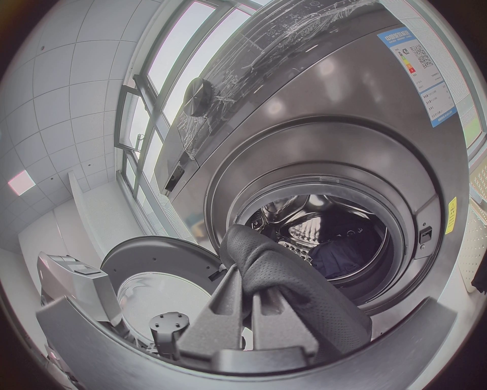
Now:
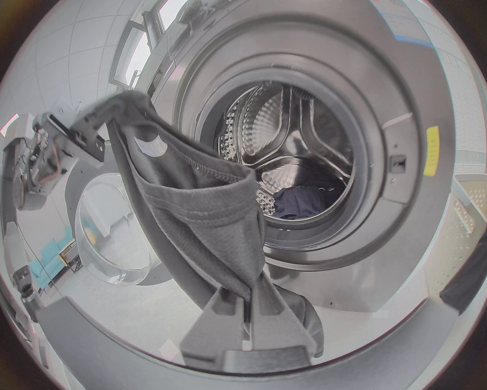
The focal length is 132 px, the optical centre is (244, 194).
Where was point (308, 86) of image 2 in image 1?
[355, 198]
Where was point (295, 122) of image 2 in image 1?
hidden
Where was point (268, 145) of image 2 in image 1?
[290, 203]
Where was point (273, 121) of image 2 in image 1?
hidden
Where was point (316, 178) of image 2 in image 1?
[343, 223]
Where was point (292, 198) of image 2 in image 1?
[329, 256]
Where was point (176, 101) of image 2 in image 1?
[207, 201]
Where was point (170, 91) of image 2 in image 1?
[197, 190]
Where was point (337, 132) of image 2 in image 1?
hidden
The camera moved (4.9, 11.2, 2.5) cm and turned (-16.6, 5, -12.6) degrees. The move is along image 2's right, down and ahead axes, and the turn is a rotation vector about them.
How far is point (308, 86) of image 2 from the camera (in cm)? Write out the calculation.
Same point in image 1: (355, 198)
Lens distortion: too large to triangulate
Estimated depth ≈ 10.9 cm
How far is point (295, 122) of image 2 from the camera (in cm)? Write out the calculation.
Same point in image 1: hidden, so can't triangulate
Estimated depth ≈ 36.7 cm
